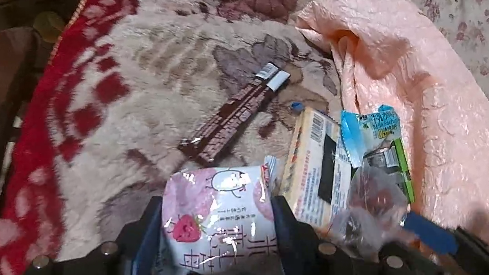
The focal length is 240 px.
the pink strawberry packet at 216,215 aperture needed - 2.0 inches.
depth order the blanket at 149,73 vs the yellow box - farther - The blanket.
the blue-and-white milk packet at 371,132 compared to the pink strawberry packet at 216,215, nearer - The pink strawberry packet.
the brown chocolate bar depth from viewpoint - 7.1 inches.
